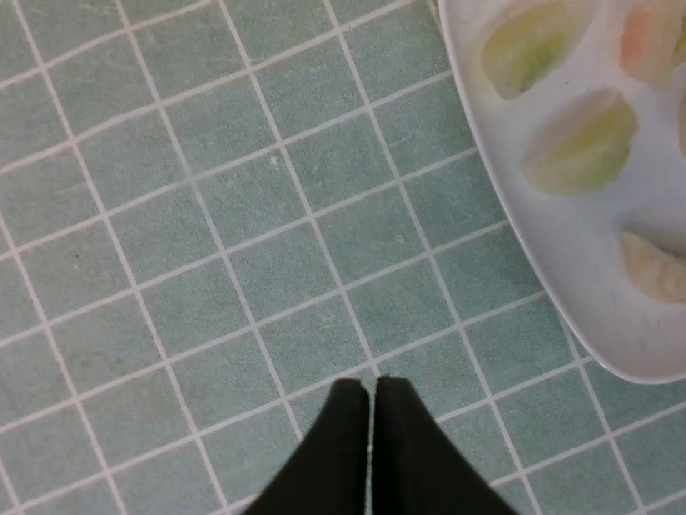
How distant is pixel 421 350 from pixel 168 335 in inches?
4.94

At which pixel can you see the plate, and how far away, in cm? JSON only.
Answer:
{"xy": [560, 286], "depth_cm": 29.9}

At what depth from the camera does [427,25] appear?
323 millimetres

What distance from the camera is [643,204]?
30.2cm

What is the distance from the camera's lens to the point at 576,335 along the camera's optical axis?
29.7 cm

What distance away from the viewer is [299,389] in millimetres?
320

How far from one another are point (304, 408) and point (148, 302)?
93 mm

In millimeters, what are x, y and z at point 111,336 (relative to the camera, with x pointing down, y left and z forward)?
(39, 114, 321)

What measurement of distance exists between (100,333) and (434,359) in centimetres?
16.6

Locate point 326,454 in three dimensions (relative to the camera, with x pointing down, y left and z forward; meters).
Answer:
(0.027, 0.002, 0.087)

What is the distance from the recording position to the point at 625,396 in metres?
0.32

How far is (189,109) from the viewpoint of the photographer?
32.3 cm

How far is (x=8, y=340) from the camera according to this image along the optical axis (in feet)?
1.06

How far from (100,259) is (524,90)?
219 mm

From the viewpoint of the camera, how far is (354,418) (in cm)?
9.7
